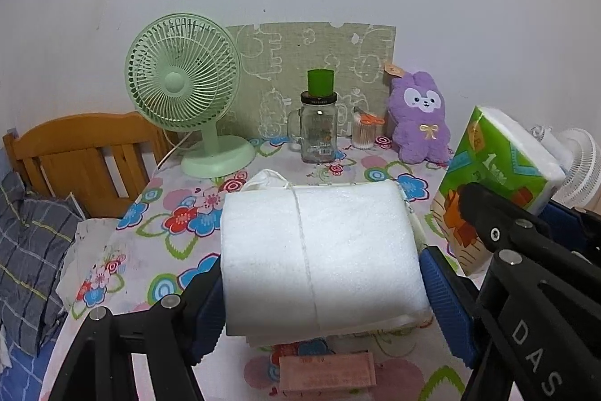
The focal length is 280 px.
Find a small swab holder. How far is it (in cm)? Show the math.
Location: (367, 134)
Edge pixels: (356, 148), (370, 113)
Span in the image = sqrt((370 - 356)^2 + (148 - 113)^2) = 38 px
True span: about 8.9 cm
Depth = focal length * true span / span in the image = 280 * 8.9 / 38 = 65.6 cm
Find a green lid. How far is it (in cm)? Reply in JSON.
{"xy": [321, 82], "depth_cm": 50.5}
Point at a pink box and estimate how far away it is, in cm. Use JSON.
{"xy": [328, 372], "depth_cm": 21.7}
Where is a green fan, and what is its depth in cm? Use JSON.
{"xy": [184, 93], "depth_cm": 39.1}
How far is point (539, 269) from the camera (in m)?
0.052
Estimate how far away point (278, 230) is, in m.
0.102
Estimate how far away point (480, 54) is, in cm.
61.3
